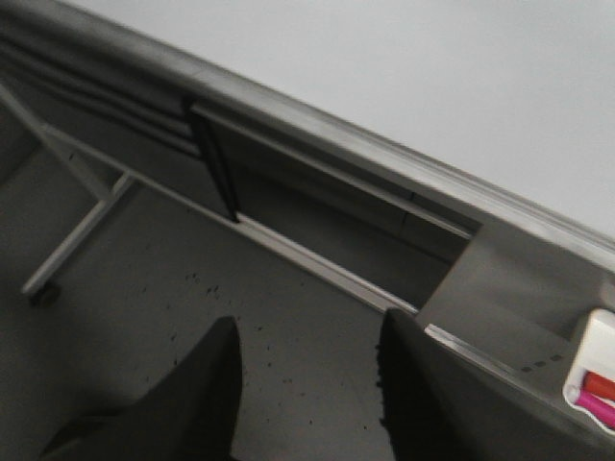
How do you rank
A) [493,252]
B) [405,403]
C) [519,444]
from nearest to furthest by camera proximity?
[519,444], [405,403], [493,252]

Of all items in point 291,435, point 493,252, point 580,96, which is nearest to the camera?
point 580,96

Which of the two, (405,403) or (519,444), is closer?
(519,444)

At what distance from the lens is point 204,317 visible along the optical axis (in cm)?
110.2

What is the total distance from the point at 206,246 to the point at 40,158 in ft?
1.82

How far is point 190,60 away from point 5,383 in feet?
3.43

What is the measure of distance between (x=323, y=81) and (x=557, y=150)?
0.15 m

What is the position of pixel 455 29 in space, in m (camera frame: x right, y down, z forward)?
(0.078, -0.104, 0.259)

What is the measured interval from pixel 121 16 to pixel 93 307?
92.9 cm

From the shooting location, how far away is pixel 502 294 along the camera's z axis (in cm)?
45.8

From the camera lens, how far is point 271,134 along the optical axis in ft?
1.47

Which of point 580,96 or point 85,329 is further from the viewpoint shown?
point 85,329

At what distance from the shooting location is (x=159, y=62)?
0.36 metres

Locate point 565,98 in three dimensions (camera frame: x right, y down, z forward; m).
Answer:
(0.134, -0.064, 0.250)

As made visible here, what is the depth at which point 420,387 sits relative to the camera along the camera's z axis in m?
0.08

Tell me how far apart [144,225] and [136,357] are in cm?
33.0

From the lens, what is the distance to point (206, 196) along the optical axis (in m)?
0.68

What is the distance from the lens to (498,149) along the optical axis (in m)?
0.28

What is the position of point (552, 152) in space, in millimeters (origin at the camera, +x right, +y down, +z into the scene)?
(134, -38, 265)

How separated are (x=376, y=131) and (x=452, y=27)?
0.08 meters

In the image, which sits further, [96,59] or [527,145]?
[96,59]

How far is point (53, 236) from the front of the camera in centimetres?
121.2

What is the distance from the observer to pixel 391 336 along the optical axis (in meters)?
0.10
